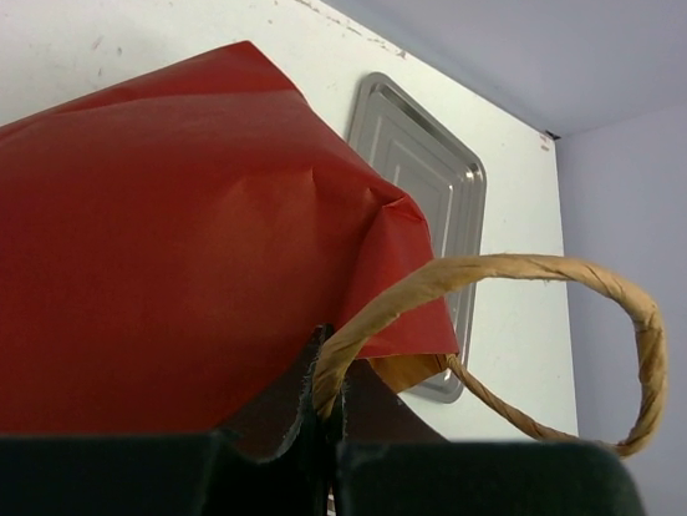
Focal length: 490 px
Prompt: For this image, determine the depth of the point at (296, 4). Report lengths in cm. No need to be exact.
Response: 51

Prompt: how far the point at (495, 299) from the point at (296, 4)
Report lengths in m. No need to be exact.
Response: 0.47

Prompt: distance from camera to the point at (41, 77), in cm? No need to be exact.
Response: 34

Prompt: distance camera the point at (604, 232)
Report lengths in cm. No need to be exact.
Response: 87

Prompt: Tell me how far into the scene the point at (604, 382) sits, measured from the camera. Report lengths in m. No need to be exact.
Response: 0.83

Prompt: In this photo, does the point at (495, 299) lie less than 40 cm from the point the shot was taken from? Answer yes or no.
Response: no

